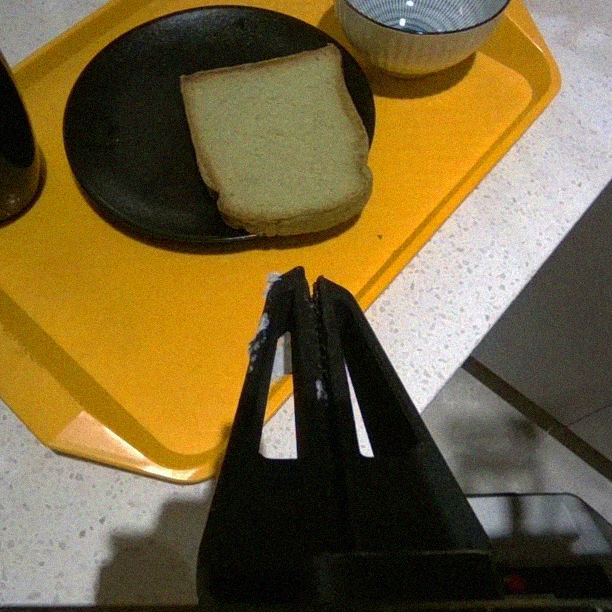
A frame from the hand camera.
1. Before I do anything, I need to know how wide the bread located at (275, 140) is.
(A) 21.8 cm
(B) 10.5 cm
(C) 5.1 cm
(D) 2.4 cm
B
